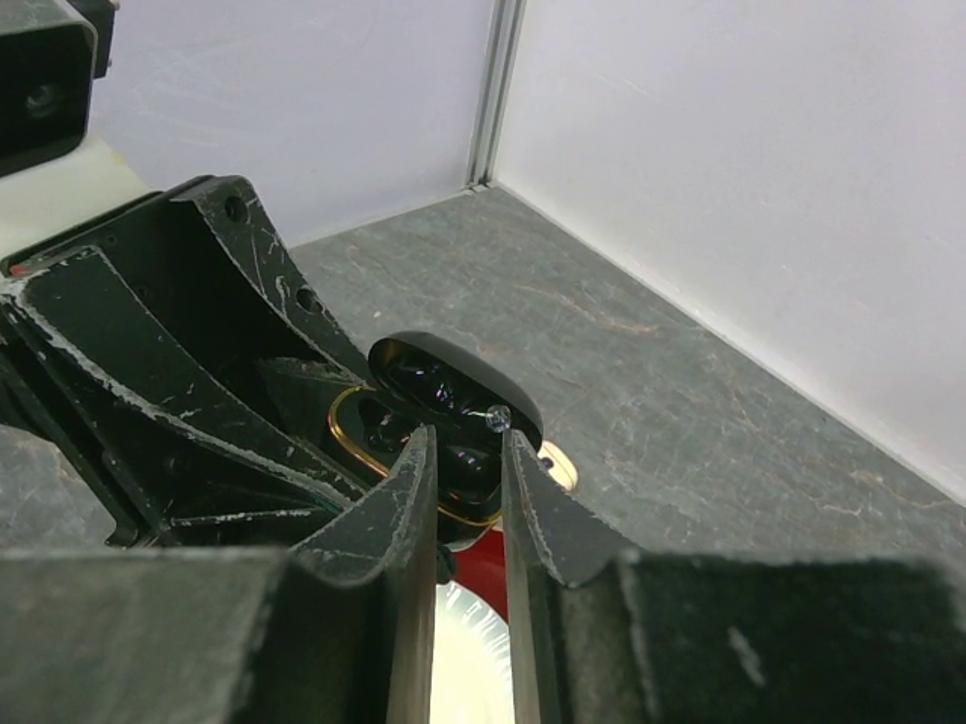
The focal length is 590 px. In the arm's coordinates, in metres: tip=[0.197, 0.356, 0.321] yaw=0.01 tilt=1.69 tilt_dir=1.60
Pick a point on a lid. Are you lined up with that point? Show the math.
Lid: at (430, 373)
Spot straight below the gripper: below the picture
Gap right in the picture: about -0.012 m
Gap up in the picture: about 0.019 m
Picture right, in the arm's axes = (cos(yaw), sin(yaw)) = (cos(0.01), sin(0.01)) = (1.000, 0.010)
Picture up, in the arm's axes = (-sin(yaw), cos(yaw)) = (-0.010, 1.000)
Move = gap right * picture right + gap up * picture up = -0.012 * (1.000, 0.010) + 0.019 * (-0.010, 1.000) = (-0.012, 0.019) m
Goal = tip + move = (0.197, 0.356) + (-0.012, 0.019) = (0.185, 0.375) m
Length of the move = sqrt((-0.012)^2 + 0.019^2) = 0.022 m
Lined up (within 0.02 m)? 0.022 >= 0.02, so no
